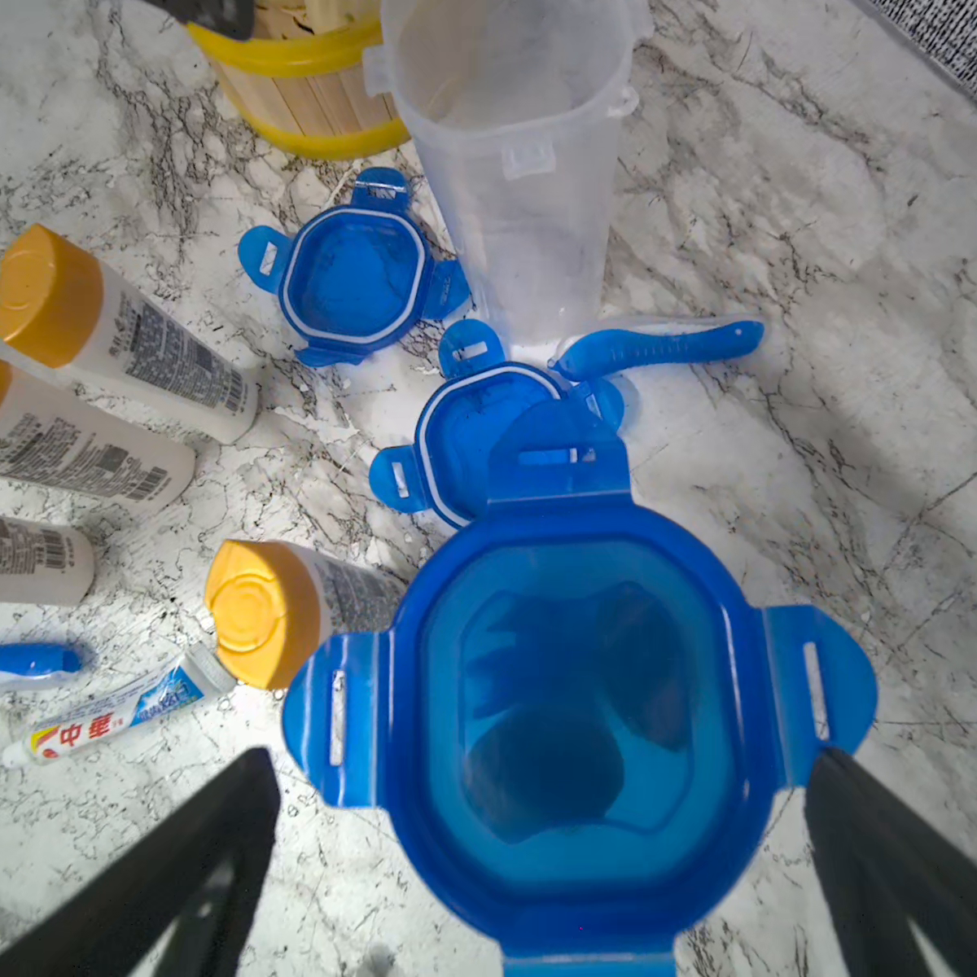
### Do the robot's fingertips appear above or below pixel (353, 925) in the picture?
In the picture, the robot's fingertips are above pixel (353, 925).

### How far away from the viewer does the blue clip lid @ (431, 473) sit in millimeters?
The blue clip lid @ (431, 473) sits about 275 mm away.

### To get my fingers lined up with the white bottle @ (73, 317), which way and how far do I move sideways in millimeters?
About 167 mm left, I think.

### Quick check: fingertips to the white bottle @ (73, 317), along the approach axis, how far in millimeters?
Approx. 129 mm.

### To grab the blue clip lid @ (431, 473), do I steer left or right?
It's left for the blue clip lid @ (431, 473).

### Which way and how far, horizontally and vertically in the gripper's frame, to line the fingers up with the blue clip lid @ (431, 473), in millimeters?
The sideways and vertical offset from the gripper's axis to the blue clip lid @ (431, 473) is 59 mm left and 35 mm down.

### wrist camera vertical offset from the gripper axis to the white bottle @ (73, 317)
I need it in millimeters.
You need 48 mm up.

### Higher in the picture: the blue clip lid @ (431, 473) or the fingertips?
The blue clip lid @ (431, 473) is higher in the picture.

